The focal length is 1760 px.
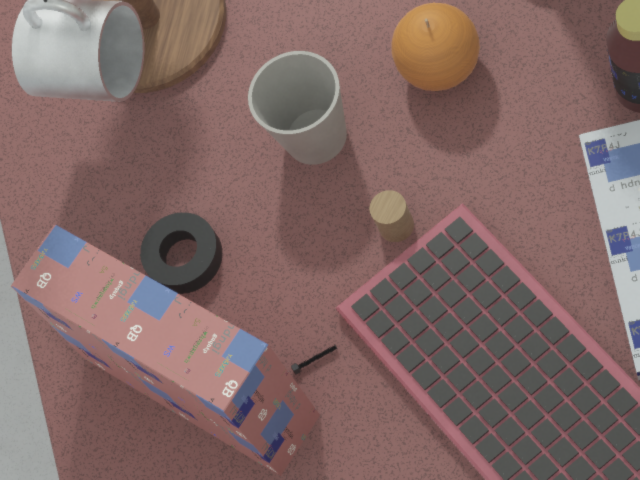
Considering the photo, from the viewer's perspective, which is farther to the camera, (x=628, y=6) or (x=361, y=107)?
(x=361, y=107)

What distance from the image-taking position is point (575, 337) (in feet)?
4.325

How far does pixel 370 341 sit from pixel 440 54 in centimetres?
23.5

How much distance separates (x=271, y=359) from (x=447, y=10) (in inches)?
13.61

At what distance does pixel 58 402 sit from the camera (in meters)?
1.415

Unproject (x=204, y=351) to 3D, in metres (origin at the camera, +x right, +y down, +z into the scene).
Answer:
(-0.080, 0.078, 1.227)

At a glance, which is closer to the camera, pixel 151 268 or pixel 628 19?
pixel 628 19

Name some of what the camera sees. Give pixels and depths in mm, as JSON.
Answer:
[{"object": "cylinder", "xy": [392, 216], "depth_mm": 1372}, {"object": "bolt", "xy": [298, 367], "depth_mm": 1372}]

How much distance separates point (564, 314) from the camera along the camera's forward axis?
133.1cm

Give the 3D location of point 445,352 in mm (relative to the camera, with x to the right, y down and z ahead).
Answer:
(95, 85, 1337)

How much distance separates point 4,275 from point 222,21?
2.819 ft

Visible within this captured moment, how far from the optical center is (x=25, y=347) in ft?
7.300

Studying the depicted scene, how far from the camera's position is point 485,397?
1.316 meters

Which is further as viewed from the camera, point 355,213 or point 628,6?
point 355,213

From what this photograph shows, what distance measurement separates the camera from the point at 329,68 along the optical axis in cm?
139.1

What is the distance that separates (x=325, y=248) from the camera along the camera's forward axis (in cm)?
141.5

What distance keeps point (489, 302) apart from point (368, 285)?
0.321 feet

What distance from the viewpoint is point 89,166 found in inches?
58.96
